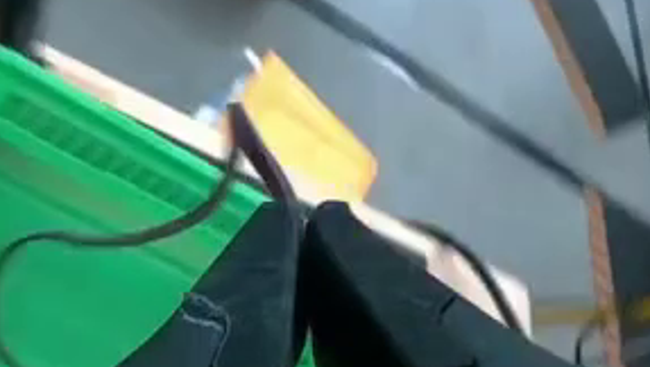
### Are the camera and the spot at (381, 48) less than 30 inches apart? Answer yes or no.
no

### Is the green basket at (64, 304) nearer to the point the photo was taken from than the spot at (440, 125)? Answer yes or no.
yes

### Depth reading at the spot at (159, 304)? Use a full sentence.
The spot at (159, 304) is at a depth of 11.0 inches.

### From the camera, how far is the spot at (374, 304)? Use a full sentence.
The camera's distance to the spot at (374, 304) comes out to 3.0 inches.

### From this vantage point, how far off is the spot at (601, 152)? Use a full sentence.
The spot at (601, 152) has a depth from the camera of 100.7 inches.

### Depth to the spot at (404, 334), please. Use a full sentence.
Measured from the camera, the spot at (404, 334) is 2.8 inches away.

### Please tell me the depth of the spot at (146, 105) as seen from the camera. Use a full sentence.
As far as I can tell, the spot at (146, 105) is 12.0 inches from the camera.

